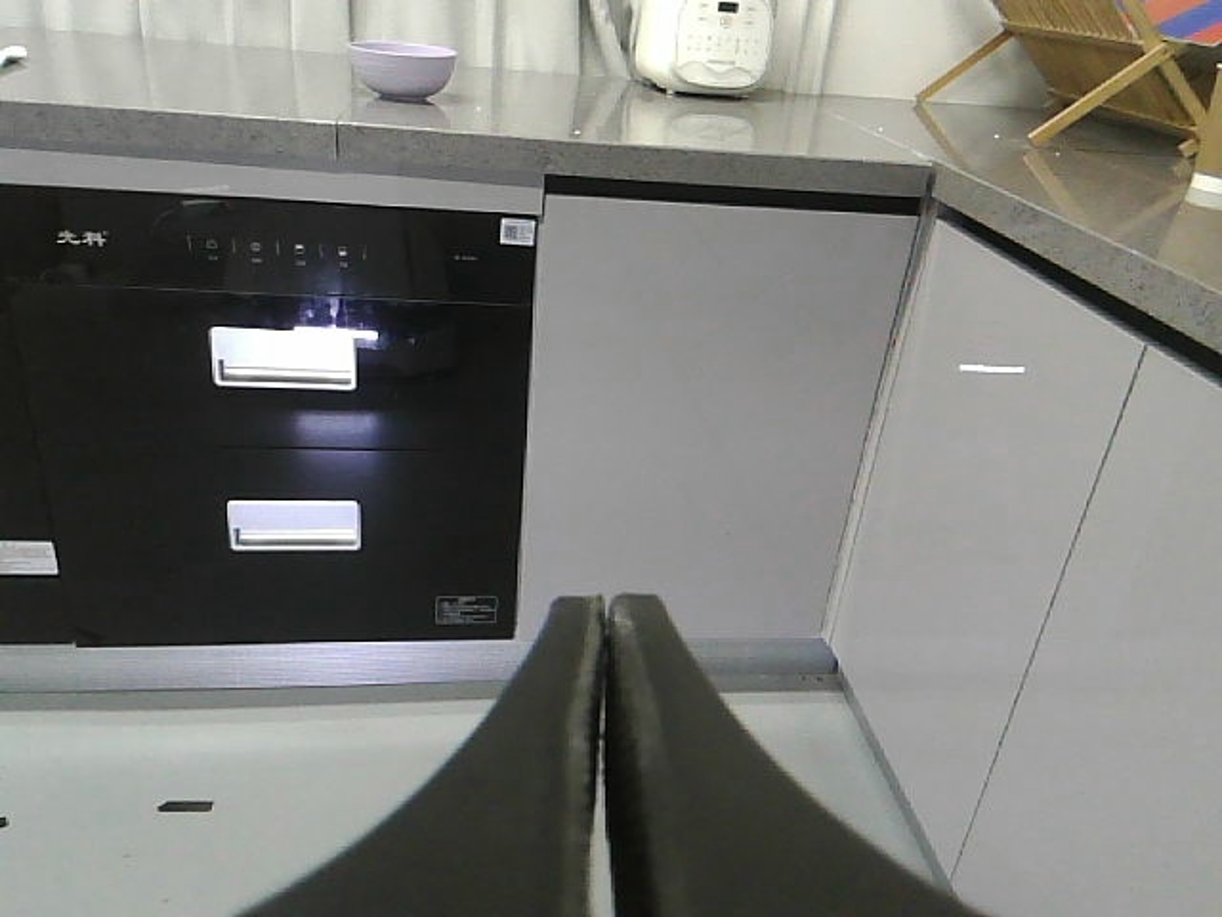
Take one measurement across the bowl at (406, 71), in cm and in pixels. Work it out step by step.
Physical span ≈ 11.6 cm
Endpoints: (353, 65), (450, 76)
Apparent span = √((450 − 353)² + (76 − 65)²) = 98 px
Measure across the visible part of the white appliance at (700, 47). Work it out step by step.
Physical span ≈ 22.5 cm
Endpoints: (632, 47), (770, 47)
Apparent span = 770 − 632 = 138 px
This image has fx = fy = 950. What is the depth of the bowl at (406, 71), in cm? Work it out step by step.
Depth = focal length × physical span ÷ apparent span = 950 × 11.6 ÷ 98 = 112.4 cm
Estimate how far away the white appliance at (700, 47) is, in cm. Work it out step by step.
Depth = focal length × physical span ÷ apparent span = 950 × 22.5 ÷ 138 = 154.9 cm
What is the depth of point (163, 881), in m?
1.123
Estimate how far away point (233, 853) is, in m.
1.168
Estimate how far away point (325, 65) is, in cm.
143.5
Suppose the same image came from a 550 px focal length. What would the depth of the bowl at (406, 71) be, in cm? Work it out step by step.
Depth = focal length × physical span ÷ apparent span = 550 × 11.6 ÷ 98 = 65.1 cm
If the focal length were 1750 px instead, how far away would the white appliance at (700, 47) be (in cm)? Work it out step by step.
Depth = focal length × physical span ÷ apparent span = 1750 × 22.5 ÷ 138 = 285.3 cm
